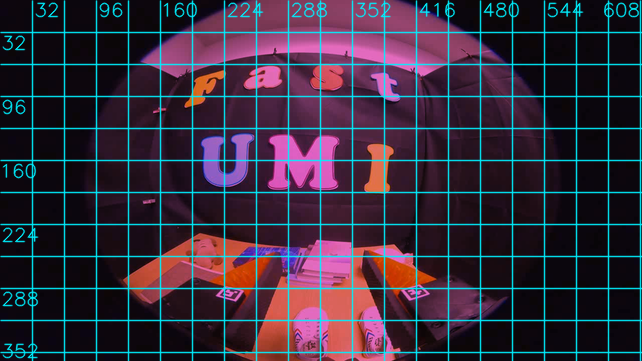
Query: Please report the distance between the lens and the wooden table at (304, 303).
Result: Roughly 15.3 in from the viewpoint.
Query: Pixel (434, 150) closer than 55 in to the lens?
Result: yes
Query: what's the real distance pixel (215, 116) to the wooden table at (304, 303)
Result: That's roughly 46.0 in.
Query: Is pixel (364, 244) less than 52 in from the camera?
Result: yes
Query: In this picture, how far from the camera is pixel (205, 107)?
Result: About 29.3 in.
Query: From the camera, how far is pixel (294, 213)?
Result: About 34.6 in from the camera.
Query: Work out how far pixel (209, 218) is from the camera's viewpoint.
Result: Roughly 32.8 in.
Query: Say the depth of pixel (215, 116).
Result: Maybe 30.1 in.
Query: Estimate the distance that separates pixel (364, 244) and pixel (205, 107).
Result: The distance is about 58.0 in.
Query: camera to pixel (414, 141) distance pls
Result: Around 36.8 in.
